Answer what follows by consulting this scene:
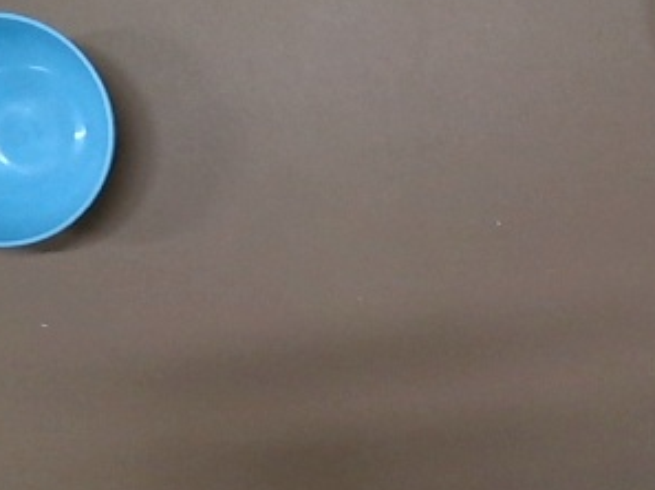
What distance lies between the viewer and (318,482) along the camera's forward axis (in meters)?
0.568

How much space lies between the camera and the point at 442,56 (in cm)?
53.7

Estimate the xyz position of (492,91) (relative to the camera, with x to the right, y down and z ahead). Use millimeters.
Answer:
(105, -97, 539)

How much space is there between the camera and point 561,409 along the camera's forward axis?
1.829 feet

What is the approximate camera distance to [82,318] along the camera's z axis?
0.562m

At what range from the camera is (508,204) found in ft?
1.790

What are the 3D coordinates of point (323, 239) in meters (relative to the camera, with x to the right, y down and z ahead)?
(-0.002, -0.003, 0.552)

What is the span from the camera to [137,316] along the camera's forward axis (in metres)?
0.561

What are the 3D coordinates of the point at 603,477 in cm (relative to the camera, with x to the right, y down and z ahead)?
(18.4, 15.5, 56.1)

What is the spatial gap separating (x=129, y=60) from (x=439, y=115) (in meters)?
0.200

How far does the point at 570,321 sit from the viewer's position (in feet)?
1.810

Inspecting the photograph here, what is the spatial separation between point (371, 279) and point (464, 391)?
0.096 m

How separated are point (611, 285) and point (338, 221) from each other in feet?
0.599

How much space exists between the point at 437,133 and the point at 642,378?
21.0 cm

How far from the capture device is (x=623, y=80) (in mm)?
535

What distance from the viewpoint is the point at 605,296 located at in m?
0.549

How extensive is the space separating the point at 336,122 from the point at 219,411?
8.00 inches

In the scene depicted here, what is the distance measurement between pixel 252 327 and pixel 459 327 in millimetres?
135
